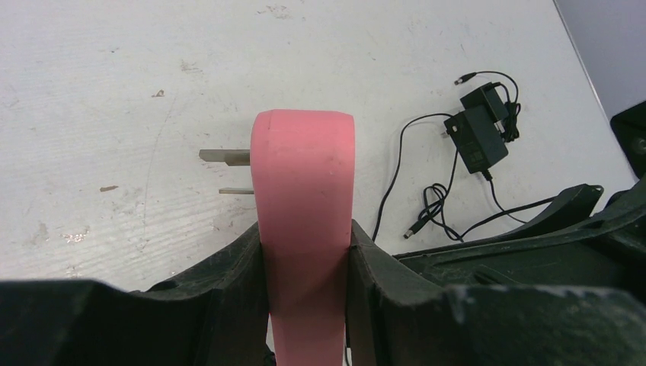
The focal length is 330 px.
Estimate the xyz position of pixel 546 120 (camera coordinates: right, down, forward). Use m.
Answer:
(0.335, -0.100, 0.485)

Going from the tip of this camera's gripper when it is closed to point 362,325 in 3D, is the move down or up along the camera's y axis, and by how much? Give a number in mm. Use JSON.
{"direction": "down", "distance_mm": 17}

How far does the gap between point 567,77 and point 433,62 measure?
0.277 meters

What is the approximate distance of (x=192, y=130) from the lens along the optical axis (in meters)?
0.295

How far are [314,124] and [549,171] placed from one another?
0.493 meters

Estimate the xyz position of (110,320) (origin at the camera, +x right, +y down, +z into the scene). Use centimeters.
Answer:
(-2.6, 1.6, 4.0)

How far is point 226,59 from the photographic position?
12.67 inches

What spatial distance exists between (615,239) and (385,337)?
11.7 centimetres

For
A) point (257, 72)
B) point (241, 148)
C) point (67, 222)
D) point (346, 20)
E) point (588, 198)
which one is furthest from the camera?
point (346, 20)

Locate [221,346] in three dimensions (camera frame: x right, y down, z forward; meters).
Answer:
(-0.022, 0.034, 0.071)

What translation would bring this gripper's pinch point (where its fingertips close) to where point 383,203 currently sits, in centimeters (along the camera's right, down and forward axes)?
(7.2, 0.1, 20.2)

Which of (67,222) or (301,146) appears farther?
(67,222)

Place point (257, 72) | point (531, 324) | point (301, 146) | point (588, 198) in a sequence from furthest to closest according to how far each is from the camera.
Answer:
point (257, 72) → point (588, 198) → point (301, 146) → point (531, 324)

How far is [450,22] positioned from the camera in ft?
1.486

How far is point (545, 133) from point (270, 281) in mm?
514

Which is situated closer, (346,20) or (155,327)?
(155,327)

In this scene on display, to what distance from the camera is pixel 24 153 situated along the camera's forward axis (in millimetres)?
246

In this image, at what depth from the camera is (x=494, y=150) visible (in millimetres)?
386

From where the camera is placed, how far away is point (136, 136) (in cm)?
27.7

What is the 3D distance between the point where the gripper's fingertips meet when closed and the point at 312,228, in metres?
0.047

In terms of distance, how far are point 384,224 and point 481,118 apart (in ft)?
0.586

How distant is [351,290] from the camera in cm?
10.5

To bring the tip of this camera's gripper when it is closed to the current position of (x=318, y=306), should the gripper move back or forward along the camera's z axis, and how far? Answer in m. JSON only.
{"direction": "back", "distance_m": 0.028}

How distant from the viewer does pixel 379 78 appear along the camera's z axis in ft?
1.267

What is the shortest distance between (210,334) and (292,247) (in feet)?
0.148

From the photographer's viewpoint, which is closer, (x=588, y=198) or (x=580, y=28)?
(x=588, y=198)

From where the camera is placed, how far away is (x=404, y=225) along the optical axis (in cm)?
35.6
